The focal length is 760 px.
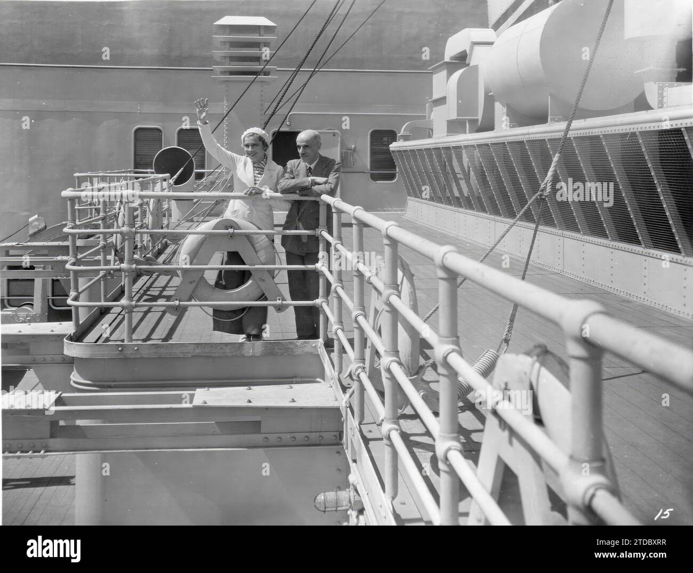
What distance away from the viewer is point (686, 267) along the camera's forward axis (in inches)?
233

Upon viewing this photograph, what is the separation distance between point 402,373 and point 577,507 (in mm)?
1365

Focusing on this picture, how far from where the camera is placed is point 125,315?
6.27 meters

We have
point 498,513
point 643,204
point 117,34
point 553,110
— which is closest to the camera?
point 498,513

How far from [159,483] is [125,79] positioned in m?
14.4

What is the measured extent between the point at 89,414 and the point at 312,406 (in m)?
1.45

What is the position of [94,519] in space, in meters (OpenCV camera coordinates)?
(-1.70, 1.57, 5.16)

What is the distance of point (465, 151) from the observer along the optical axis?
11.6 m

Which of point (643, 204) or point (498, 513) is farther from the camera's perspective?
point (643, 204)

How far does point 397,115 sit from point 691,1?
36.7ft

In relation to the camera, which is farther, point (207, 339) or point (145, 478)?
point (207, 339)

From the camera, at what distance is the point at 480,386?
1625 mm

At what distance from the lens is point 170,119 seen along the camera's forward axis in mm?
17656

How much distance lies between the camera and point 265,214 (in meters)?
5.75

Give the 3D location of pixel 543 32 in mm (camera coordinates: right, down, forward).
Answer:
(2075, -2679, 8055)

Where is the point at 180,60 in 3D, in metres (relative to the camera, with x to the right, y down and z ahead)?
(-3.86, -5.25, 17.75)

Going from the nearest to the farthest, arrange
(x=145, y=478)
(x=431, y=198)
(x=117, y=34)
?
(x=145, y=478)
(x=431, y=198)
(x=117, y=34)

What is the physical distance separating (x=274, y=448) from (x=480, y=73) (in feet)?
29.1

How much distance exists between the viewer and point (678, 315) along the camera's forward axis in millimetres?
5961

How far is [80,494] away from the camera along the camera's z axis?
17.4 ft

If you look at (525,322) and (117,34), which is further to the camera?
(117,34)

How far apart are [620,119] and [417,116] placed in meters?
11.8

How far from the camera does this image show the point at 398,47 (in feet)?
58.9
